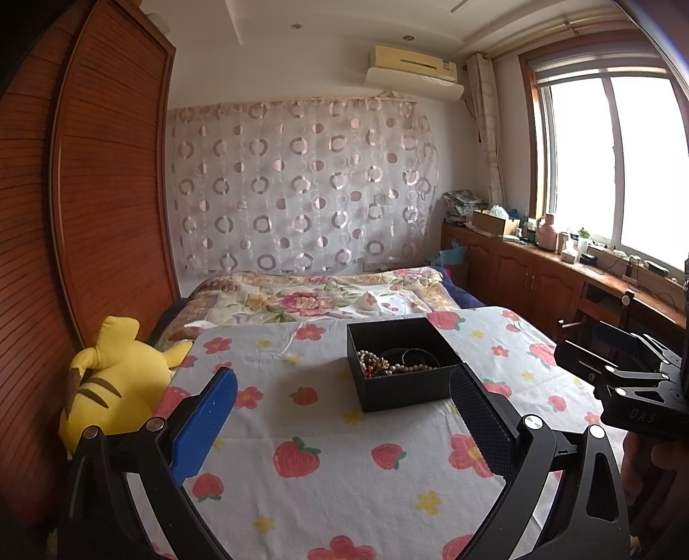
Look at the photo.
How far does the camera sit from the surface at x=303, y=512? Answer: 173 mm from the camera.
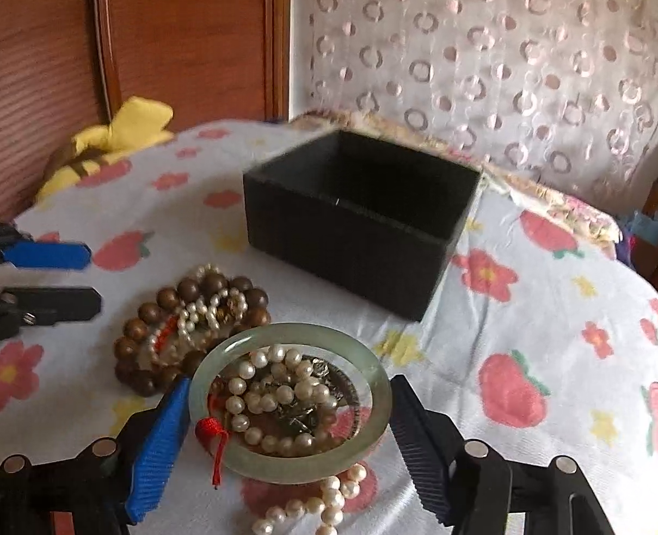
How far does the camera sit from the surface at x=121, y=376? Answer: 134 mm from the camera.
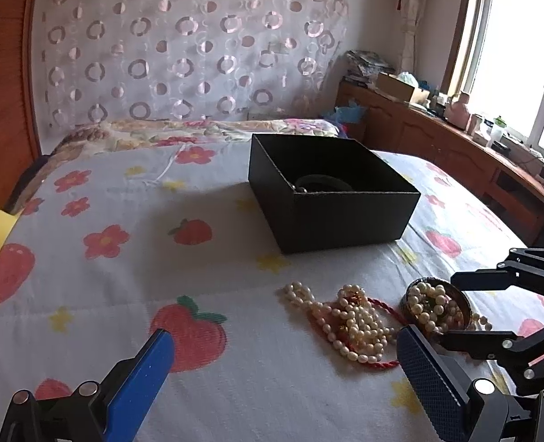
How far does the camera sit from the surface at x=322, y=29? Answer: 1764 mm from the camera.
